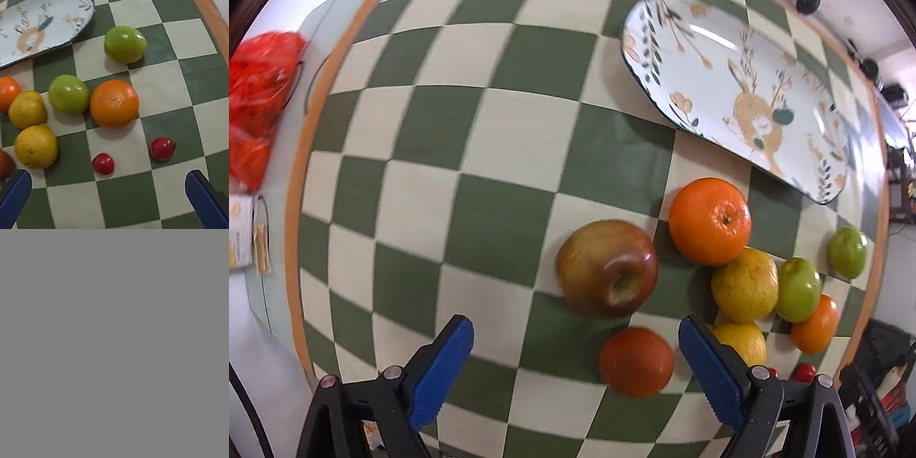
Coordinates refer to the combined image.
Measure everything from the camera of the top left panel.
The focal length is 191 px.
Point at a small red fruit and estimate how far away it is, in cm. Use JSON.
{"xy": [103, 163], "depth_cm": 24.1}
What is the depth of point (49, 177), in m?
0.272
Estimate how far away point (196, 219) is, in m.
0.224
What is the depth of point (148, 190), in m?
0.246
